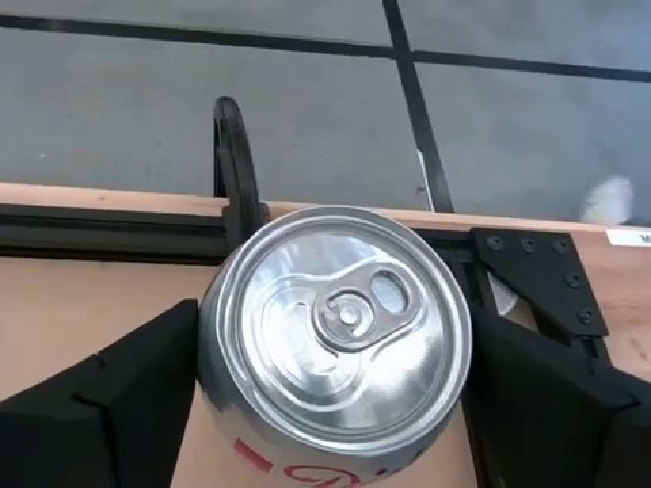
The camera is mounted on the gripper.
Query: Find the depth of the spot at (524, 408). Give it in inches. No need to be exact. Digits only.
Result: 3
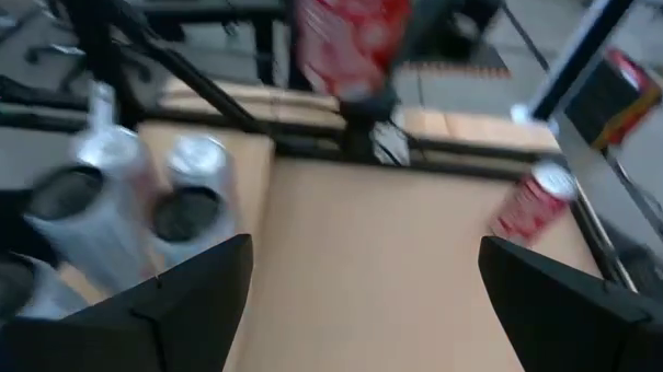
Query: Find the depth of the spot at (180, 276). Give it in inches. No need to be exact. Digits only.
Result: 3
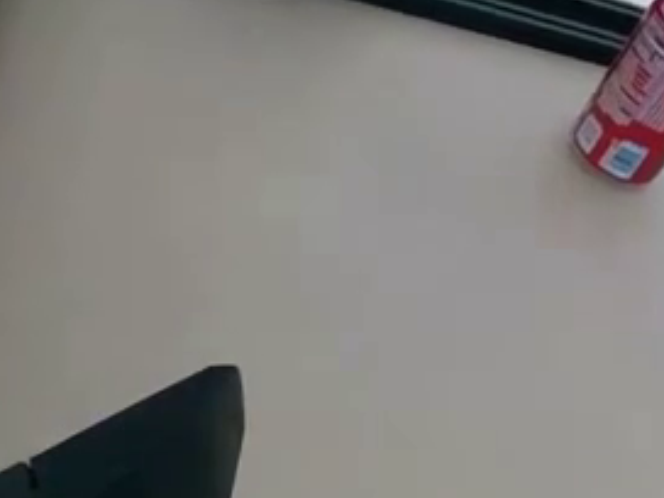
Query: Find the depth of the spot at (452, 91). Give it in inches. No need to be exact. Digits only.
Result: 20
